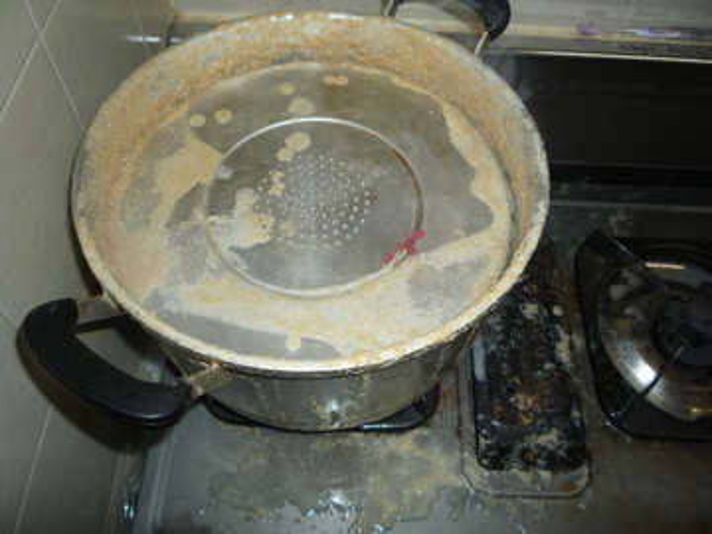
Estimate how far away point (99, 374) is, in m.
0.398
